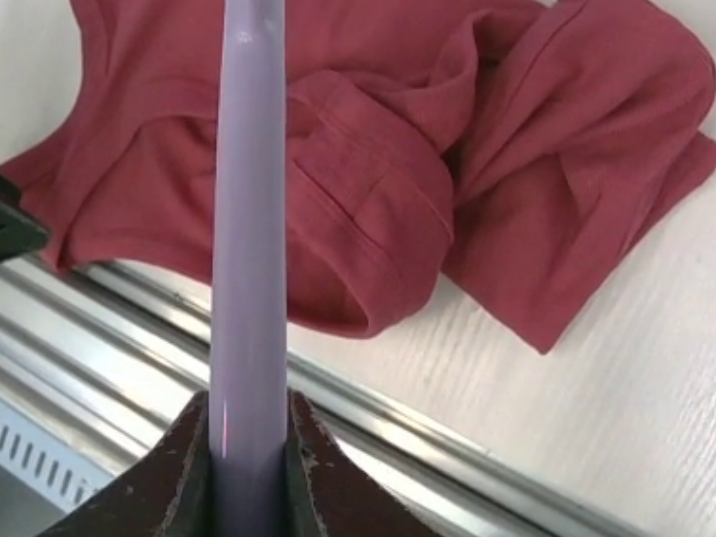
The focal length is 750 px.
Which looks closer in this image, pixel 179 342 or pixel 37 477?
pixel 179 342

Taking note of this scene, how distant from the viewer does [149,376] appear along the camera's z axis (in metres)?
0.410

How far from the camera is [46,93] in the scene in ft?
1.417

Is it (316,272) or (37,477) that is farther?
(37,477)

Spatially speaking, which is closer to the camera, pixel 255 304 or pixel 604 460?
pixel 255 304

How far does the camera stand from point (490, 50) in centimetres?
31.6

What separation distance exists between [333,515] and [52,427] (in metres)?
0.398

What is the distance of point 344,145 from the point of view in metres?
0.301

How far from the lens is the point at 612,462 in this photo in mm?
332

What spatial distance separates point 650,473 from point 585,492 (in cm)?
2.8

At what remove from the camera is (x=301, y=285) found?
37.3 cm

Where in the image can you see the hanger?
[247, 177]

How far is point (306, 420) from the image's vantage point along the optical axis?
0.391 feet

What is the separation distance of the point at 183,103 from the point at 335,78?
0.281 ft

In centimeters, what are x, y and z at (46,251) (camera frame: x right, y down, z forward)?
(-18.4, -1.0, 42.3)

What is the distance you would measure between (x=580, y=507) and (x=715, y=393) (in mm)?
74

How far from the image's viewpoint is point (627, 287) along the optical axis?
32.9 centimetres

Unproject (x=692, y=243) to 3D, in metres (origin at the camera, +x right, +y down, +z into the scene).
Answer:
(0.136, -0.010, 0.321)
